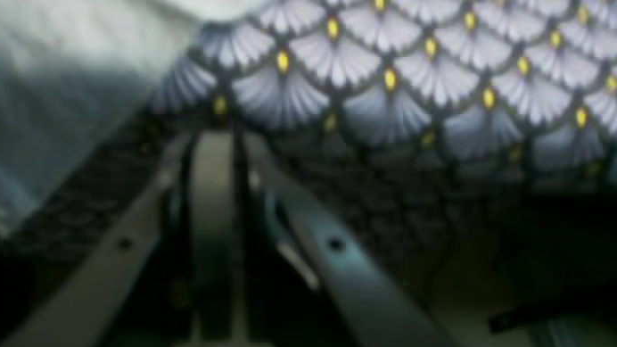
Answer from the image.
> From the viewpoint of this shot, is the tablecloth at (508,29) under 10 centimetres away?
No
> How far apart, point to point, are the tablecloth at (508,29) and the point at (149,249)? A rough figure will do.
19 centimetres
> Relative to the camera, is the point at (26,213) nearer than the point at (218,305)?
No
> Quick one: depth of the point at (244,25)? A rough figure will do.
17 centimetres
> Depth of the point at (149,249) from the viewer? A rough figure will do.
8 centimetres
